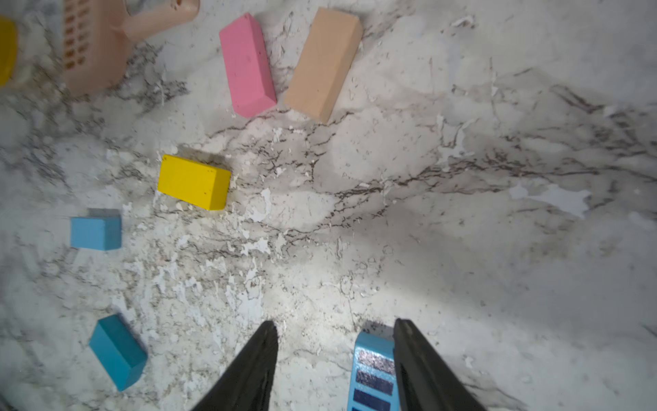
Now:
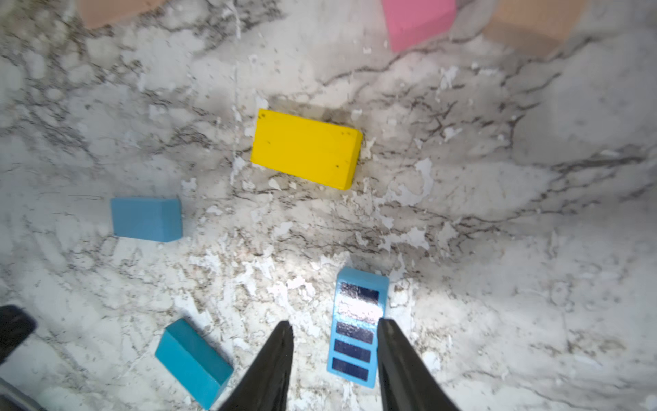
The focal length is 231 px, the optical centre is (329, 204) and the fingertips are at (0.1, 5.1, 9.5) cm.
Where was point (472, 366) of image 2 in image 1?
[298, 345]
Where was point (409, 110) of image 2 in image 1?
[257, 155]
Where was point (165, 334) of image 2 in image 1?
[97, 327]
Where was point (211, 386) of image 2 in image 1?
[126, 372]
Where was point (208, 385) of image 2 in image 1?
[123, 369]
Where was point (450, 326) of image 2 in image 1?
[284, 313]
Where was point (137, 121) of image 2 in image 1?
[98, 160]
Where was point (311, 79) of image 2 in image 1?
[202, 134]
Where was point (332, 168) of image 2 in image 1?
[202, 195]
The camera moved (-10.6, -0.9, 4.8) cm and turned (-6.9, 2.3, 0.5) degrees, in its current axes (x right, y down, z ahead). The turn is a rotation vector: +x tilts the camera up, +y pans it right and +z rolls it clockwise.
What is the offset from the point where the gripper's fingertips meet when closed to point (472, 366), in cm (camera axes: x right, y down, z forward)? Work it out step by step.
Same point in image 1: (298, 345)
Lens distortion: small
With the camera's turn undone = (298, 345) rotated by (6.9, -2.3, -0.5) degrees = (292, 310)
Disparity in x = 292 - 472 = -180 px
Pixels from centre = 292 - 329 = -37 px
Depth = (focal length · move right - pixels from centre · move ahead) / disparity = (231 · (-10.6) - (-37) · 4.8) / (-180) = (-2448.6 - (-177.6)) / (-180) = -2271 / (-180) = 12.6 cm
Right of the camera ≈ 7.8 cm
Down from the camera ≈ 8.3 cm
From the fingertips = (right, down, depth) - fingertips = (7.8, 8.3, 12.6) - (0.1, 5.1, 9.5) = (7.7, 3.2, 3.1) cm
Between the fingers? no
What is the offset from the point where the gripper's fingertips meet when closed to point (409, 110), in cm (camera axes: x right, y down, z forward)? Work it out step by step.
Same point in image 1: (257, 155)
Lens distortion: small
With the camera's turn undone = (257, 155) rotated by (6.9, -2.3, -0.5) degrees = (243, 125)
Disparity in x = 243 - 409 = -166 px
Pixels from centre = 243 - 329 = -86 px
Depth = (focal length · move right - pixels from centre · move ahead) / disparity = (231 · (-10.6) - (-86) · 4.8) / (-166) = (-2448.6 - (-412.8)) / (-166) = -2035.8 / (-166) = 12.3 cm
Right of the camera ≈ 4.3 cm
Down from the camera ≈ -4.7 cm
From the fingertips = (right, down, depth) - fingertips = (4.3, -4.7, 12.3) - (0.1, 5.1, 9.5) = (4.2, -9.8, 2.8) cm
Between the fingers? no
